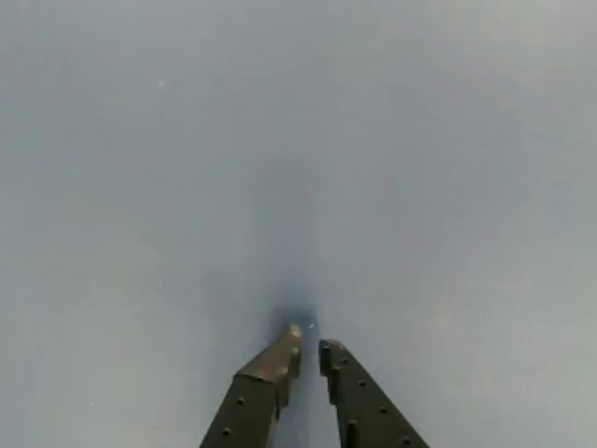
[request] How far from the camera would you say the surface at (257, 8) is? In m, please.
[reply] Approx. 0.156 m
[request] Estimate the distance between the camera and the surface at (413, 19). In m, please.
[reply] Approx. 0.158 m
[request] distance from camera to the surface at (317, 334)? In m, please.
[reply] Approx. 0.157 m
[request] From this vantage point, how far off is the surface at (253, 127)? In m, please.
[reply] Approx. 0.156 m
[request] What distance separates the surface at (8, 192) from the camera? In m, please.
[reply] Approx. 0.154 m
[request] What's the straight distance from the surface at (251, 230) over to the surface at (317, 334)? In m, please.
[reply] Approx. 0.042 m
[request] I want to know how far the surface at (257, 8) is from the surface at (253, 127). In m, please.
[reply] Approx. 0.039 m
